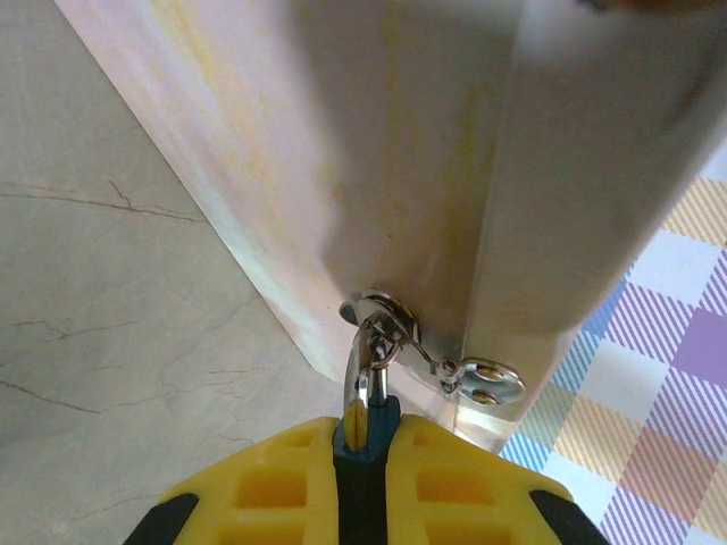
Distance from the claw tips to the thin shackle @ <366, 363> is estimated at 2 centimetres.
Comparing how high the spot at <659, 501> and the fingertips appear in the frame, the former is lower.
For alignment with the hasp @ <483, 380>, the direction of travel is right.
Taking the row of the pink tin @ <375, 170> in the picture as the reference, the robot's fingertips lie below it.
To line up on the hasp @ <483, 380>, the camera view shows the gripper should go up.
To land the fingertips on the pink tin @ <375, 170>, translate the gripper 0 centimetres right, 6 centimetres up and 1 centimetre back.
